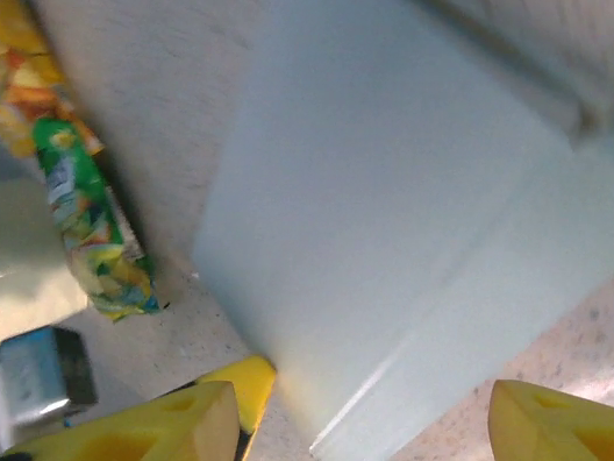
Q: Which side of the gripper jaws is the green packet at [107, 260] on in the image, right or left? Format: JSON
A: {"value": "left"}
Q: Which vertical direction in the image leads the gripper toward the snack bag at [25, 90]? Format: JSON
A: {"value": "up"}
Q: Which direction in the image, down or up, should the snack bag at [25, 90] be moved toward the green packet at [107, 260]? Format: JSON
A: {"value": "down"}
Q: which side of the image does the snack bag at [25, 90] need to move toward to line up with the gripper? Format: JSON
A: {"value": "right"}
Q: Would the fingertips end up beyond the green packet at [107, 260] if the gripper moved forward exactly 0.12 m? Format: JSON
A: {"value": false}
